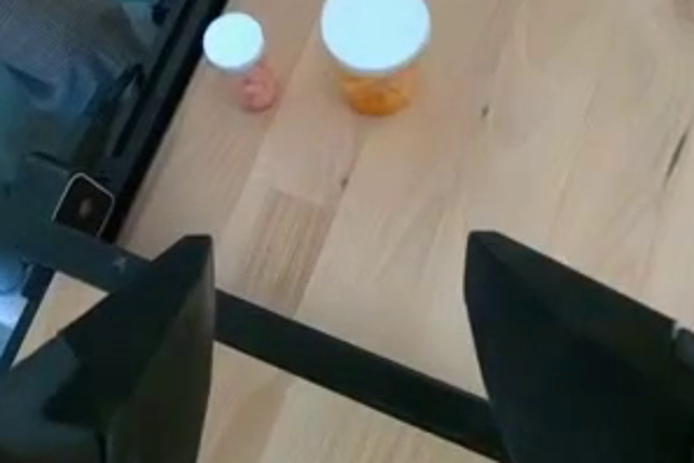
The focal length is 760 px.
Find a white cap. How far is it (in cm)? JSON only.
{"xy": [377, 15], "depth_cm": 31.8}
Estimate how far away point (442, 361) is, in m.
0.334
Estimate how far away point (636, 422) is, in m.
0.066
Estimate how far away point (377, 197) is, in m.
0.362
